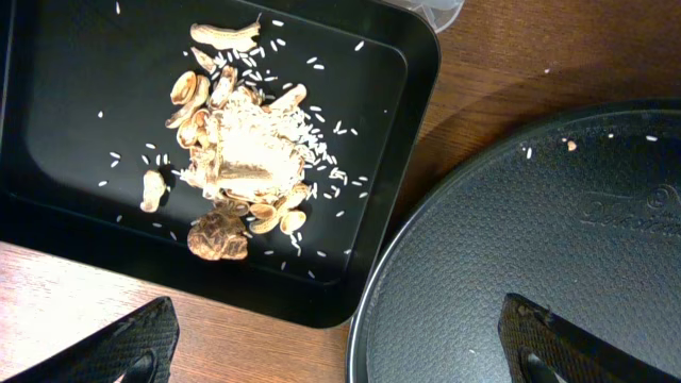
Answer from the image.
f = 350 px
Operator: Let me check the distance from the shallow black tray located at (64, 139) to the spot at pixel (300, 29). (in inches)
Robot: 6.9 inches
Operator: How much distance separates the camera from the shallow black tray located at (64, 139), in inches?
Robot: 9.1 inches
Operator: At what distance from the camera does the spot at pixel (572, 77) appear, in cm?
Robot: 22.1 centimetres
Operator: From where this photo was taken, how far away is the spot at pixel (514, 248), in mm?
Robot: 240 millimetres
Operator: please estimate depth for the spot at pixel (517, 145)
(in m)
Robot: 0.224 metres
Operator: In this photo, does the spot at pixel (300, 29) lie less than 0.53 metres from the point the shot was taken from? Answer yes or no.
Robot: Yes
